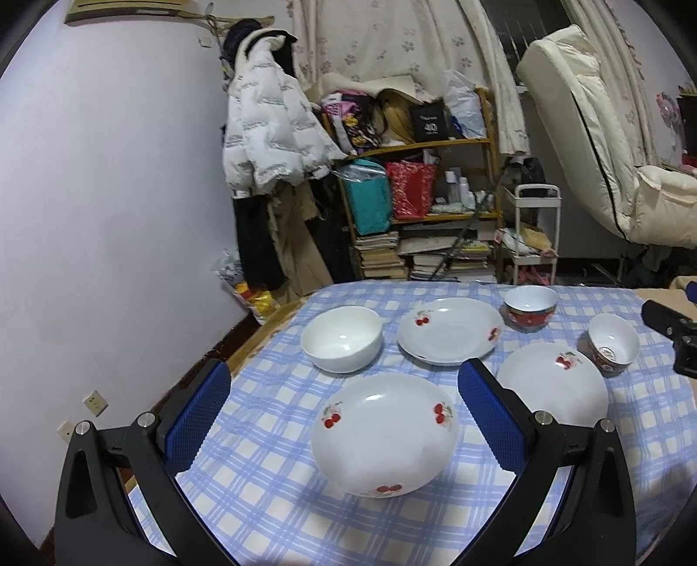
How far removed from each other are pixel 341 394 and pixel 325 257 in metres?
0.97

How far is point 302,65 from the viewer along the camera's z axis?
3.346 ft

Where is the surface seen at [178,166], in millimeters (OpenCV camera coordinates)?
(-768, -539, 987)

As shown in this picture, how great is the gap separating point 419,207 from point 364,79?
2.465 feet

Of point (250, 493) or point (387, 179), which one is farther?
point (387, 179)

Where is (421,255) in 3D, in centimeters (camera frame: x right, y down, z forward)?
(34.9, -12.7, 119.7)

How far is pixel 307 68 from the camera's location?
104.9 cm

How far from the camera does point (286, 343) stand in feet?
1.80

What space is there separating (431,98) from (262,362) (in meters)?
1.29

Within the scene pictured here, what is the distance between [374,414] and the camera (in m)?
0.34

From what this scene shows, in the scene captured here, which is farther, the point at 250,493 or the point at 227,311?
the point at 227,311

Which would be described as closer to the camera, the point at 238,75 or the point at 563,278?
the point at 238,75

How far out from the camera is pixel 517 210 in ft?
2.60

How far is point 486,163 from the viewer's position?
1.01m

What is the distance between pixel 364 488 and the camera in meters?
0.24

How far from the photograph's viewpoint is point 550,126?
700 mm

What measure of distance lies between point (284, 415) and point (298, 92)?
1.16 meters
